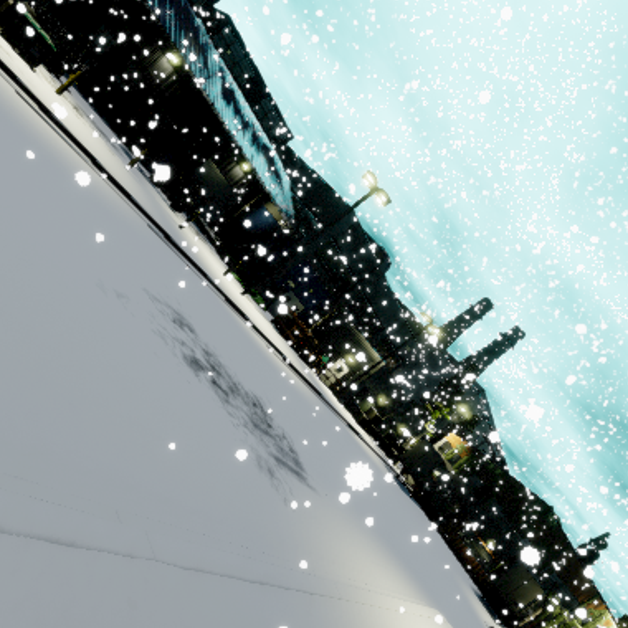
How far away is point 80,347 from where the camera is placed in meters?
7.09

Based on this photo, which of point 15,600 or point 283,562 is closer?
point 15,600

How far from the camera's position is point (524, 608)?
115 feet

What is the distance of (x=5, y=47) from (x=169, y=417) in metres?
15.3

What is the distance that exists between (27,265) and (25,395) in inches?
120

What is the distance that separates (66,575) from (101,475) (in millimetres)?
1893

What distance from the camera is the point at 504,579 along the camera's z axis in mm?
36371

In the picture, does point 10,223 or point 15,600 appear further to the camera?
point 10,223

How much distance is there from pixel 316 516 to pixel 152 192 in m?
21.3

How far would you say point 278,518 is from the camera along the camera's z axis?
30.8ft

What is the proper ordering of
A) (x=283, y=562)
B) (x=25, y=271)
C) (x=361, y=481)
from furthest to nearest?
(x=283, y=562) > (x=25, y=271) > (x=361, y=481)

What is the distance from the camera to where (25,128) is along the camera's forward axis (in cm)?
1341

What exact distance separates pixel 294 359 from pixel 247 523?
84.1 feet

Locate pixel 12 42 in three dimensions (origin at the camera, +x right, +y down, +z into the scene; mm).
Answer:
(-9859, -8694, 18388)

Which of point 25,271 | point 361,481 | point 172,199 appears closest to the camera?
point 361,481

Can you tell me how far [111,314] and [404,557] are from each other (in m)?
15.3

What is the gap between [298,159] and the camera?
47814mm

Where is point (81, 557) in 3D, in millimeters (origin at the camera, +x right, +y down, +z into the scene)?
(-1749, 1837, 3737)

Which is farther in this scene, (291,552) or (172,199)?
(172,199)

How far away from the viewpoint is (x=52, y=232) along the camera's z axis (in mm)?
9535

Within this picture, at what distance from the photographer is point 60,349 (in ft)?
21.5

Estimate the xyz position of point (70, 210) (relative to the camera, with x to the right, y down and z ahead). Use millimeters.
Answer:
(-5252, -2140, 11660)

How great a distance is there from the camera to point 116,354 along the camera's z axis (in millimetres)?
8074
